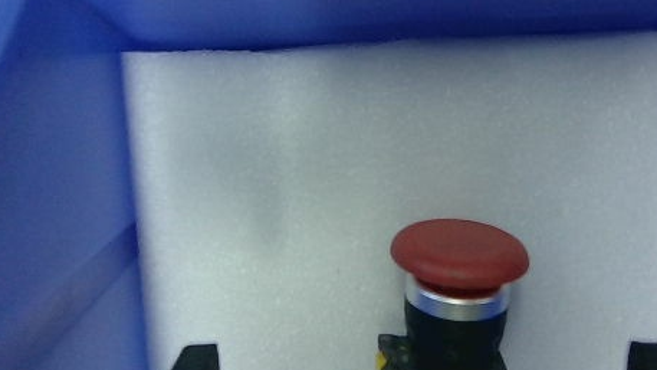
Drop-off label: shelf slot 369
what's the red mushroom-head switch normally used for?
It's normally pressed to stop a machine quickly in an emergency.
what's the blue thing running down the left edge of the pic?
It's the side wall of a blue bin or tray.
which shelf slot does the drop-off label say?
The drop-off label says shelf slot 369.
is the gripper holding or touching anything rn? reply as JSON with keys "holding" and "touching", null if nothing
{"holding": null, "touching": null}
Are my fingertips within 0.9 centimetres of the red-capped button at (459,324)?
no
